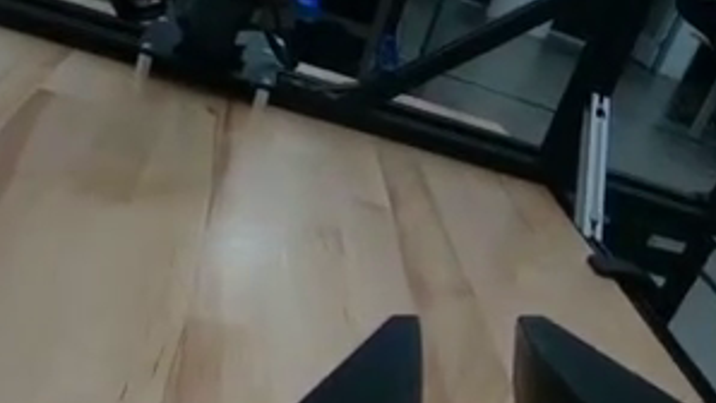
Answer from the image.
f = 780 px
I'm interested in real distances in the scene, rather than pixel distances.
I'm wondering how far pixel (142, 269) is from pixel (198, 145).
Approximately 18.2 centimetres
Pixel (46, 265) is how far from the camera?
Approximately 38.3 centimetres
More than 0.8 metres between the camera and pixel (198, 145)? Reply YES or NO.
NO
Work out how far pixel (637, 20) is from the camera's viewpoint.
Approximately 73.8 centimetres
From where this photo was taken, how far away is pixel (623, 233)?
Approximately 78.7 centimetres
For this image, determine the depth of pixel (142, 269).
Approximately 40.7 centimetres
